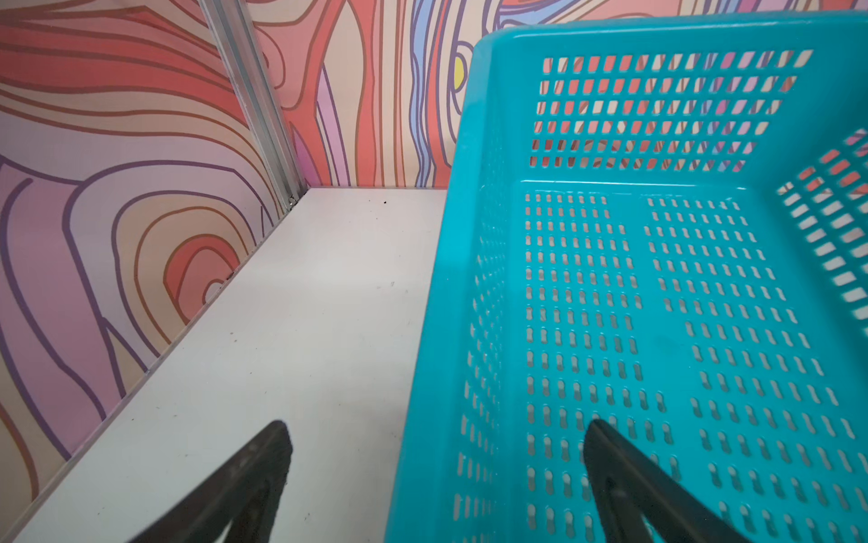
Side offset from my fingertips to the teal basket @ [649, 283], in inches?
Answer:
Right: 6.0 inches
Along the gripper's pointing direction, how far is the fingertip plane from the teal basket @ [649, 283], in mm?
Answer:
About 123 millimeters
